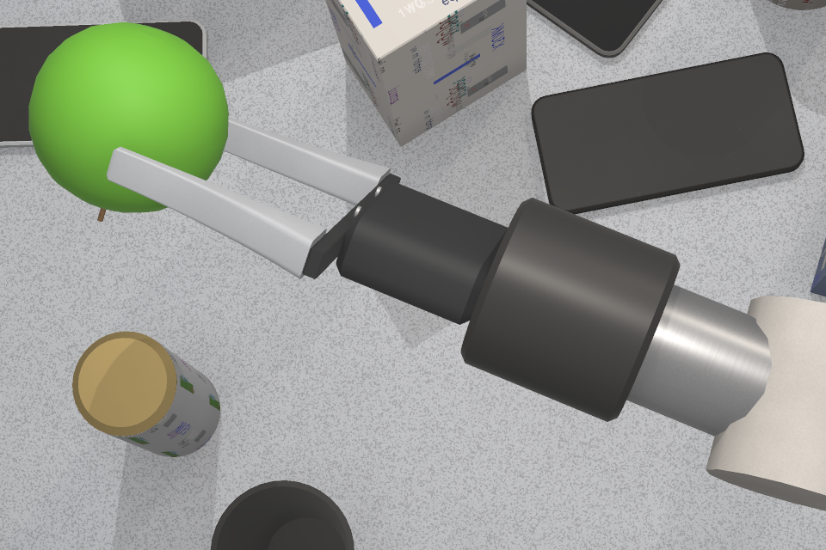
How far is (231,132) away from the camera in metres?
0.764

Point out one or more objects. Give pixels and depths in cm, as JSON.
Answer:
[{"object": "phone", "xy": [667, 133], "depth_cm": 99.1}]

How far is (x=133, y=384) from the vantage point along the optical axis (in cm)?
85.5

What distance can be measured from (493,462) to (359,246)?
1.045ft

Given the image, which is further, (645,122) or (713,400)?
(645,122)

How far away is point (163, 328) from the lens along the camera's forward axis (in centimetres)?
99.6

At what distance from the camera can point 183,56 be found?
2.320 ft

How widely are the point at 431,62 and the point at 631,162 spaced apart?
15.5 cm

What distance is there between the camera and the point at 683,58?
100.7 centimetres

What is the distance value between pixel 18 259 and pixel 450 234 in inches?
15.63

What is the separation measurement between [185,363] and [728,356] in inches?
13.39

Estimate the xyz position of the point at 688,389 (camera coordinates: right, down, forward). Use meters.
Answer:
(0.109, 0.045, 0.678)

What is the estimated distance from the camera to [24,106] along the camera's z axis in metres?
1.019

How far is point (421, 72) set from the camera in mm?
903

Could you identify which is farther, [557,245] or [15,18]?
[15,18]

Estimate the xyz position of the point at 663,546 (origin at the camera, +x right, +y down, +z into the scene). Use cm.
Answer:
(14.0, 15.2, 95.5)

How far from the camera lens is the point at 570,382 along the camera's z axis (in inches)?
26.81

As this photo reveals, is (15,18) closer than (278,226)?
No
